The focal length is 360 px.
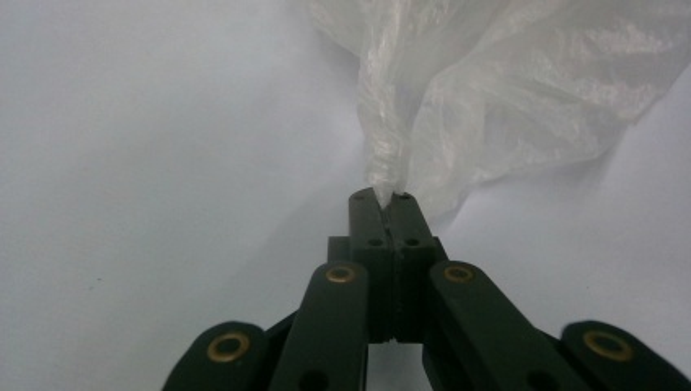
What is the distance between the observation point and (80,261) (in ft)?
0.371

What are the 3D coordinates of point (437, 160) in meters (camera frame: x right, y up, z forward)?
(0.032, 0.012, 0.122)

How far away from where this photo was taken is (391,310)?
0.264 ft

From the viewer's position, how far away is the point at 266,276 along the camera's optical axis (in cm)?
11.4

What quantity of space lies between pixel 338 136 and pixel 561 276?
92mm

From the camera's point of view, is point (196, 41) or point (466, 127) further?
point (196, 41)

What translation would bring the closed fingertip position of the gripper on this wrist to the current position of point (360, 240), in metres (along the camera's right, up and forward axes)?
(-0.006, -0.003, -0.030)

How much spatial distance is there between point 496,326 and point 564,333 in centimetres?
1.2

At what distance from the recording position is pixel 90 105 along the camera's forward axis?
0.457 feet

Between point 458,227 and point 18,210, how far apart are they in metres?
0.151

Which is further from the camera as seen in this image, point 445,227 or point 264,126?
point 264,126

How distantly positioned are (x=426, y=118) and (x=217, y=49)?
0.096m

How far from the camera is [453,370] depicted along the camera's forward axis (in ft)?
0.212

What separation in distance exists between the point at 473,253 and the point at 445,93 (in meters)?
0.060

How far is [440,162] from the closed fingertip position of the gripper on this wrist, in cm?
3.1

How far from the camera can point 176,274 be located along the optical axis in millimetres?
112

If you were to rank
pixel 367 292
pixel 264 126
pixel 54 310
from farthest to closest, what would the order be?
pixel 264 126, pixel 54 310, pixel 367 292

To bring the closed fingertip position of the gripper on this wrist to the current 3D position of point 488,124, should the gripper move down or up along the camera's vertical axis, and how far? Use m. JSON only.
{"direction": "up", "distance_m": 0.033}

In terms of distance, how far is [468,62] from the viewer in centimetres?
13.9

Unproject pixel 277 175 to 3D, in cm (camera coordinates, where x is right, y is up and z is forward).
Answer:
(-2.5, 0.8, 12.9)

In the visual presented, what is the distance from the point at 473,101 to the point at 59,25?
0.181 metres

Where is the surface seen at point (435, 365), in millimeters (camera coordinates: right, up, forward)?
(18, -34, 70)

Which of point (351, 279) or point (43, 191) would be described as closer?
point (351, 279)

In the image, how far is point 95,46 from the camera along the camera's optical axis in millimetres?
152

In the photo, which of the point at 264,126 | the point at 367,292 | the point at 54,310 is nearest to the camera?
the point at 367,292

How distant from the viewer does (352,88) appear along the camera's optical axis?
0.149 metres

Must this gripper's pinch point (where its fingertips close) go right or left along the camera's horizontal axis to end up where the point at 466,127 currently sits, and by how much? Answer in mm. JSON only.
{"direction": "right", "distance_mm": 34}
